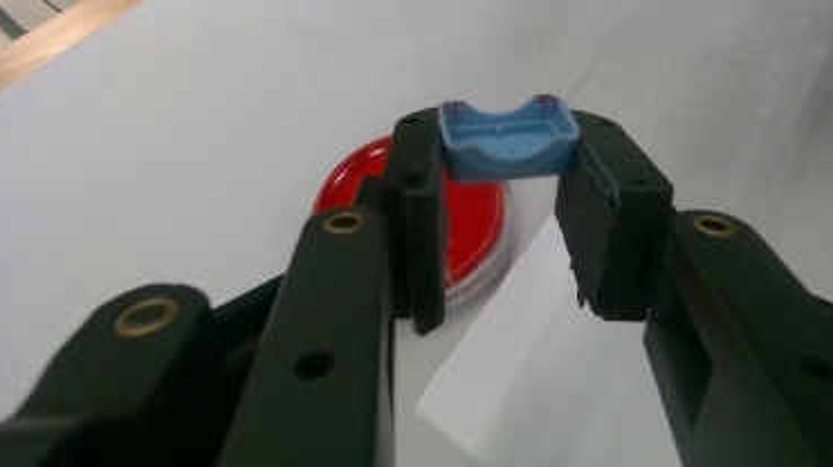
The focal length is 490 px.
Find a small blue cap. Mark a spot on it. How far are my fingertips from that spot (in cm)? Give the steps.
Where the fingertips would meet: at (490, 176), depth ~ 10.8 cm
Small blue cap: at (504, 140), depth ~ 8.5 cm
Forward = object depth - fingertip depth = 8.5 - 10.8 = -2.3 cm
Right of the fingertips ~ 0.1 cm
Down from the fingertips ~ -0.5 cm
Straight-line distance = sqrt(forward**2 + right**2 + down**2) = sqrt((-2.3)**2 + 0.1**2 + (-0.5)**2) = 2.4 cm
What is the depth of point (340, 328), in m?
0.052
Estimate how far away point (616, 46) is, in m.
0.250
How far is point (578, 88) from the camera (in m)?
0.236
